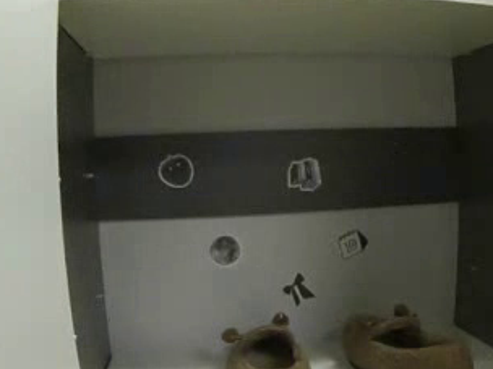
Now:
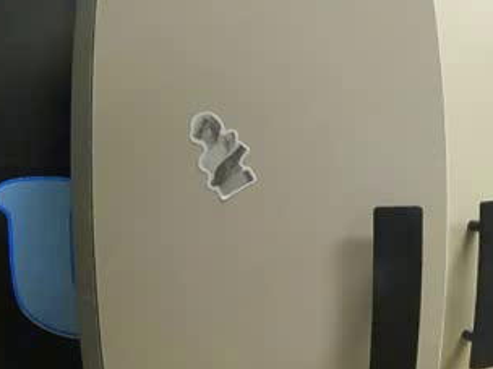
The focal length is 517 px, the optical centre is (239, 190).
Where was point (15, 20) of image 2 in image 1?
out of view
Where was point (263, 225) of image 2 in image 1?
moved
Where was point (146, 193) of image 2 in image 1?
moved
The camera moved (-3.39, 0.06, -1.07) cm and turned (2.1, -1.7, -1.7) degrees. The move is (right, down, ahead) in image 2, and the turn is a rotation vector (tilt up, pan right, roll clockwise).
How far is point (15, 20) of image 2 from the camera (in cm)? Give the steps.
Match in image 1: out of view, so can't triangulate
Depth ~ 82.0 cm
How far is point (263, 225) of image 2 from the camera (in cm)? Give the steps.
Match in image 1: it moved, so can't triangulate
Depth ~ 33.8 cm
